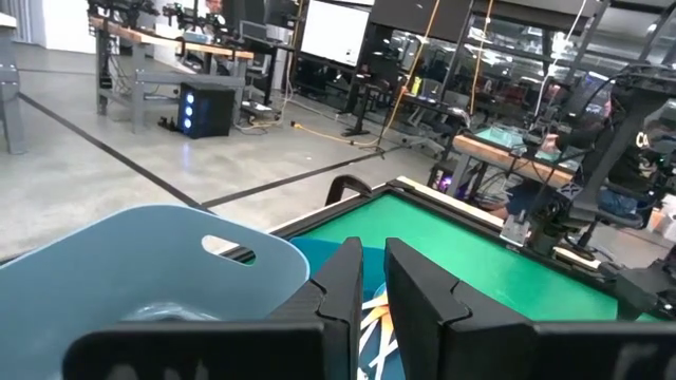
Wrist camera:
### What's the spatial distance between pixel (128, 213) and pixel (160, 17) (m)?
3.47 m

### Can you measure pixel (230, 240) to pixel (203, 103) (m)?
2.96 m

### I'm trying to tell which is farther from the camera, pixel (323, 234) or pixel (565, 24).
Pixel (565, 24)

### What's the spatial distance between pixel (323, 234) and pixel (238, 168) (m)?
2.26 m

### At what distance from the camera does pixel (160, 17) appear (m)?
3.03 m

